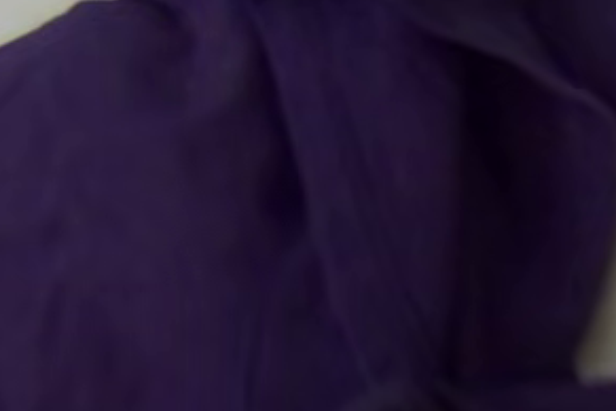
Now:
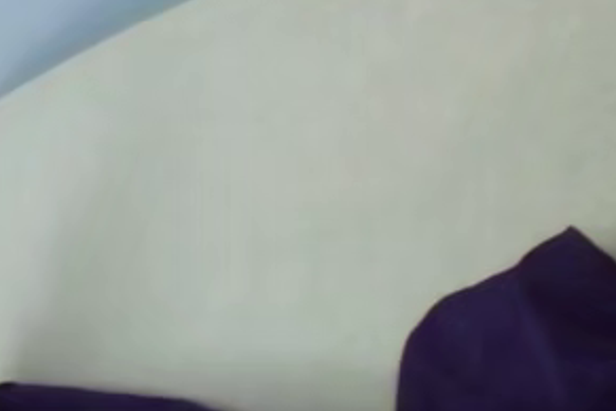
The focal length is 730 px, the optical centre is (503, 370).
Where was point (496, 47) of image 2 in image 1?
out of view
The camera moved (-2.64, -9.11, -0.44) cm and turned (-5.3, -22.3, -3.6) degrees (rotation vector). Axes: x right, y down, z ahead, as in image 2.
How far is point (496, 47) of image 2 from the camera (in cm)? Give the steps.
Match in image 1: out of view, so can't triangulate
Estimated depth ≈ 24.6 cm
